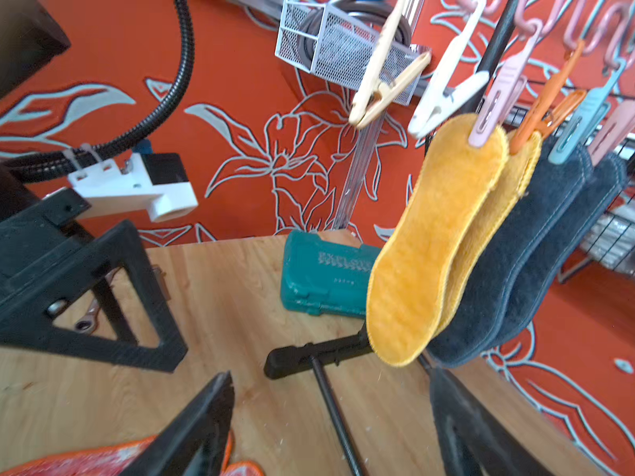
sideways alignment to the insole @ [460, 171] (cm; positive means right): 10
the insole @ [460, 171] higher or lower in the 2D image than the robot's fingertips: higher
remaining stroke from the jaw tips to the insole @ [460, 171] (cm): 15
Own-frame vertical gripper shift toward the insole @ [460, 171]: up
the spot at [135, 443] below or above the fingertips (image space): below
